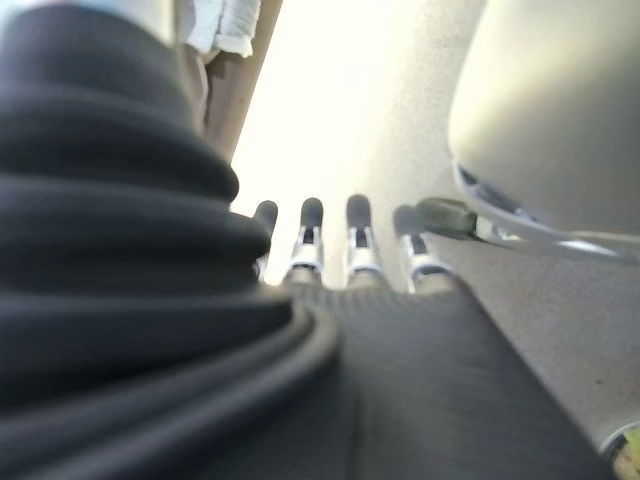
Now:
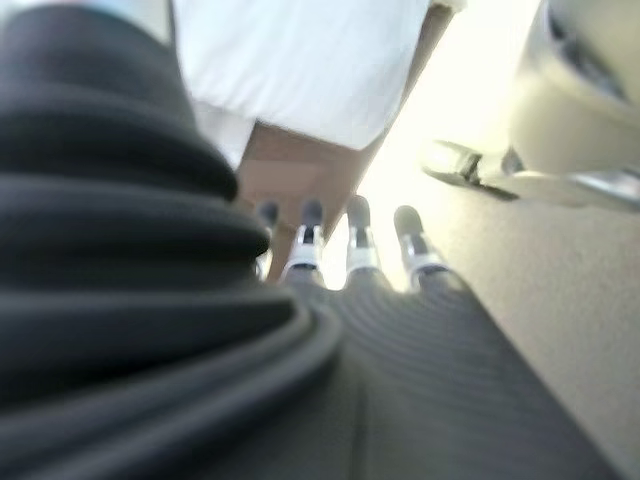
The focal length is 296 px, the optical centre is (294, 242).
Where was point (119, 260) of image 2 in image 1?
on the gripper
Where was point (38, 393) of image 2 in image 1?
on the gripper
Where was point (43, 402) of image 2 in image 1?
on the gripper
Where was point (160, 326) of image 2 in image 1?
on the gripper
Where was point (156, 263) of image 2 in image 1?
on the gripper
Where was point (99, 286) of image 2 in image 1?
on the gripper
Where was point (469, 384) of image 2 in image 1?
on the gripper
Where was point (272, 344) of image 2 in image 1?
on the gripper
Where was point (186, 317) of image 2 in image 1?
on the gripper
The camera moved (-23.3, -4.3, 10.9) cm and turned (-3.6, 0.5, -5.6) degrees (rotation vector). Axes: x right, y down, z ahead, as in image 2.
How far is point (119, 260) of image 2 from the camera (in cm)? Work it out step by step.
In image 1: it moves with the camera, so can't triangulate
Depth by eye ~ 5.3 cm
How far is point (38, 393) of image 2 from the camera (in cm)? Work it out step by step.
In image 1: it moves with the camera, so can't triangulate
Depth by eye ~ 4.2 cm
